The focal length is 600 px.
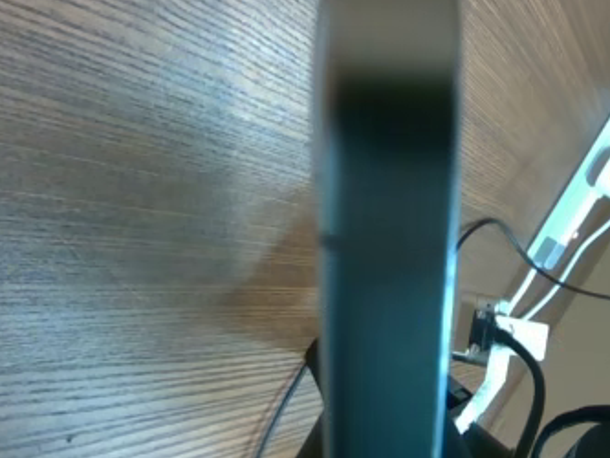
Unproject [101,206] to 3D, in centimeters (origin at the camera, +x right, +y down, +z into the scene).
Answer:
(-7.0, -0.8, 22.1)

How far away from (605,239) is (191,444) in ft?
2.558

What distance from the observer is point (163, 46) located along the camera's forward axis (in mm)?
203

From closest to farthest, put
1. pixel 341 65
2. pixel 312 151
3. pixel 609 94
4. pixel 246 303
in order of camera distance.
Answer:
pixel 341 65 → pixel 312 151 → pixel 246 303 → pixel 609 94

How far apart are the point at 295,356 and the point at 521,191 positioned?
0.858 feet

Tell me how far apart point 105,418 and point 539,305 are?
64.9 cm

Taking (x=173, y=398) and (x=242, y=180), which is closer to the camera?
(x=242, y=180)

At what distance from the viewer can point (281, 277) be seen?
0.320 meters

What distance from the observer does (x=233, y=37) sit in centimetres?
21.9

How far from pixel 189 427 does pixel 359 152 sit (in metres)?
0.321

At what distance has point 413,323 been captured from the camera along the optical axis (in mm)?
51

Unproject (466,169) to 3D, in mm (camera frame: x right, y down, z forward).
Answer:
(114, -42, 408)

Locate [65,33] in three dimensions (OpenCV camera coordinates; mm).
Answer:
(-68, -56, 180)

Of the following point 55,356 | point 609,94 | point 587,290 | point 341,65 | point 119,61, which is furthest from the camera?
point 587,290

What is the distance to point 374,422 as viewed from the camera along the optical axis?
0.055m

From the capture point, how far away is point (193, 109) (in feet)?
0.737

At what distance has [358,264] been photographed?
0.049 m

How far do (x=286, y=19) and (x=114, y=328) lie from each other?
143 mm

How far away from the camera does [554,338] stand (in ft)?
3.211

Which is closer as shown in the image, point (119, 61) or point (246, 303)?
point (119, 61)

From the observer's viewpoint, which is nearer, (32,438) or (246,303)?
(32,438)

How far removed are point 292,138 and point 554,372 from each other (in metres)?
0.870

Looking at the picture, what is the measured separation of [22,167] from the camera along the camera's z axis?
0.635ft
